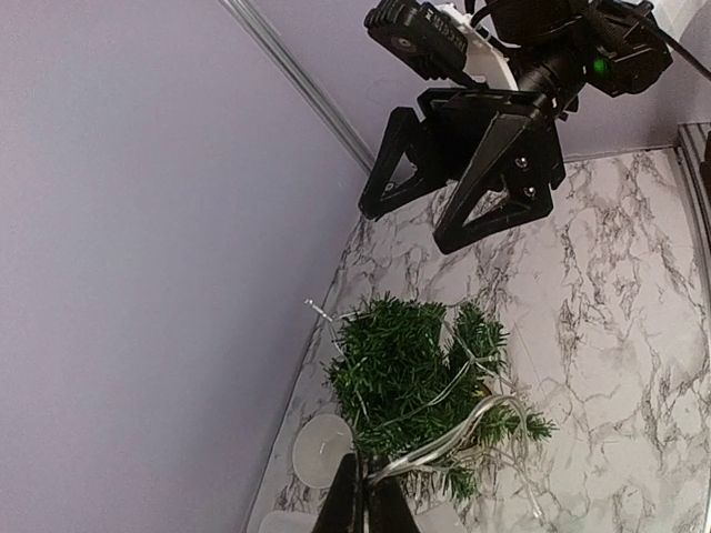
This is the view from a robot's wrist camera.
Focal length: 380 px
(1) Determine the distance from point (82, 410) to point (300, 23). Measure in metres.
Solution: 0.786 m
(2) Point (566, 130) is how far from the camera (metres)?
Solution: 0.642 m
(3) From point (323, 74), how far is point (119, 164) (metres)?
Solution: 0.473 m
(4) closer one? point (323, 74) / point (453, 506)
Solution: point (453, 506)
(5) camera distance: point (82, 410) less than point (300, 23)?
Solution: yes
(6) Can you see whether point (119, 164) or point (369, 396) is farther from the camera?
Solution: point (119, 164)
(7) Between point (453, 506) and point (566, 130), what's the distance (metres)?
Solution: 0.700 m
